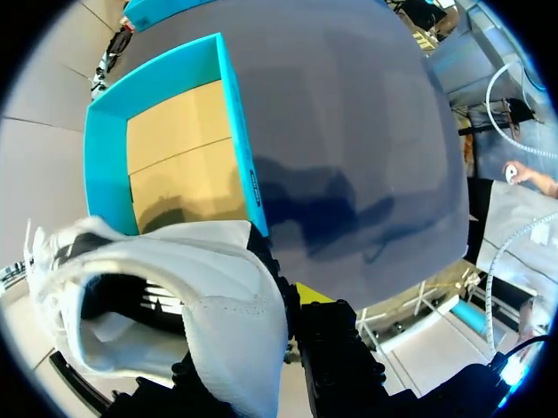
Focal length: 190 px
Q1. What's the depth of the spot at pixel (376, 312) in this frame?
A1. About 124.4 centimeters.

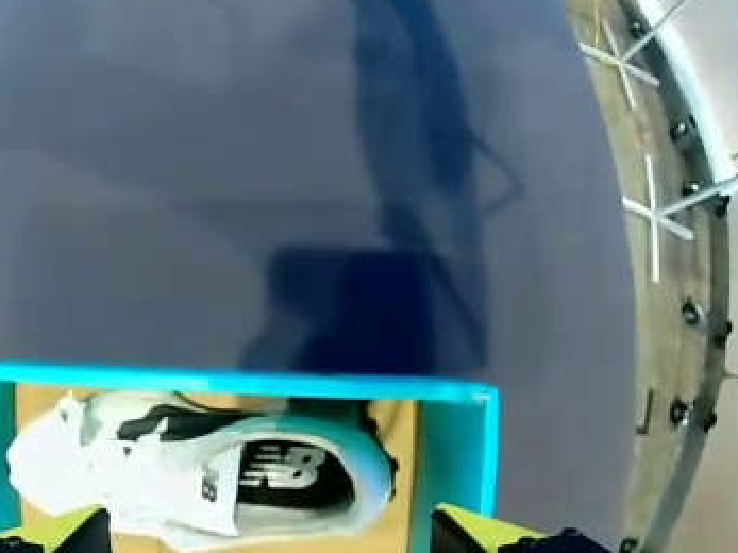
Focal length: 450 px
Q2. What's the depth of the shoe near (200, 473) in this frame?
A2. About 22.2 centimeters.

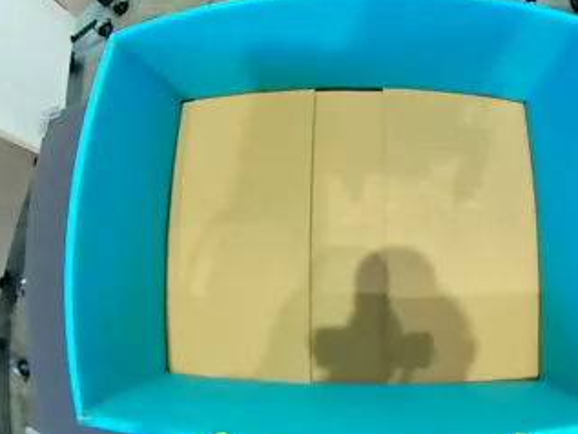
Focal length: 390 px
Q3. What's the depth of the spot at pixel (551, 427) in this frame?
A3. About 15.9 centimeters.

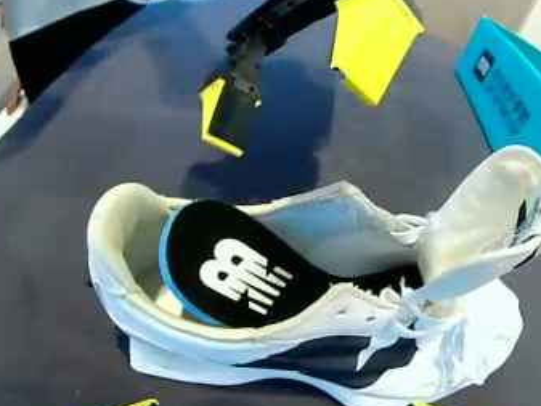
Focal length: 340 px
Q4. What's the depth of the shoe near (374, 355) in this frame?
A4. About 15.5 centimeters.

